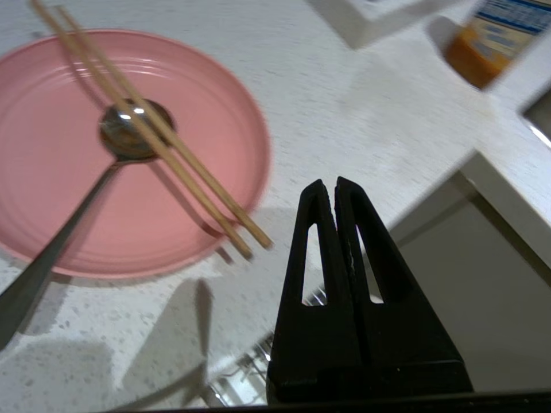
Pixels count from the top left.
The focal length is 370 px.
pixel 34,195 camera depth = 0.25 metres
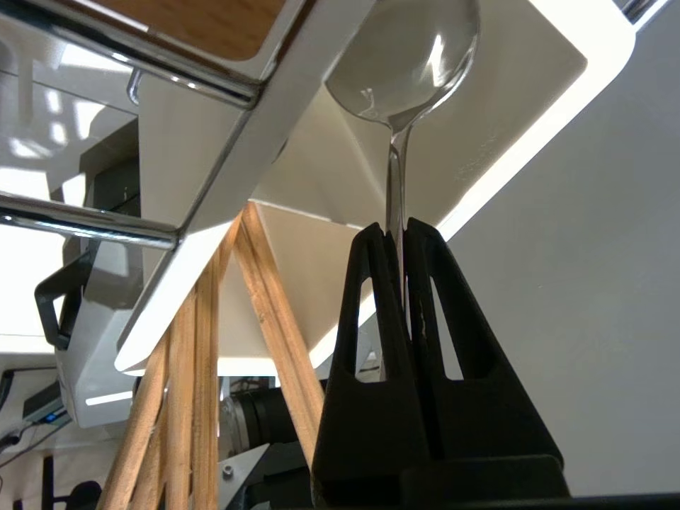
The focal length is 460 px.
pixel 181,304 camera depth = 0.15 metres
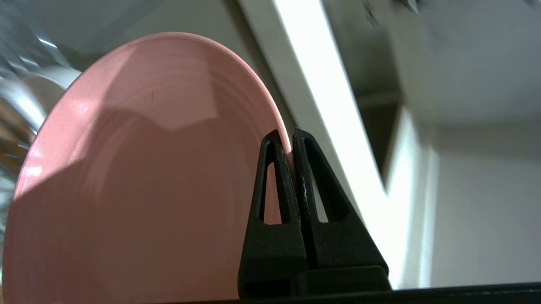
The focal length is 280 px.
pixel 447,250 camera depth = 0.59 metres
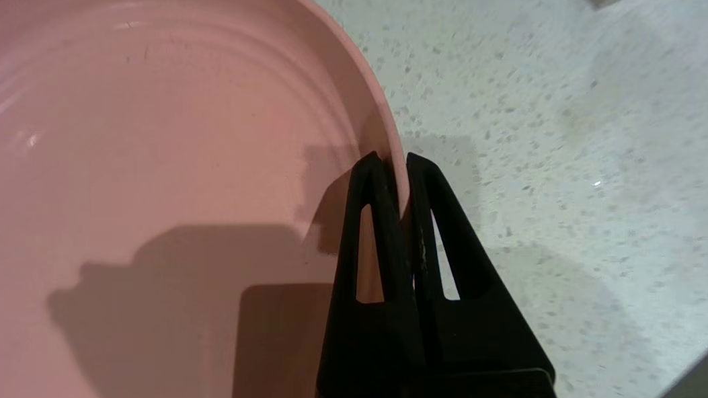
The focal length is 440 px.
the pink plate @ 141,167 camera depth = 0.17 metres
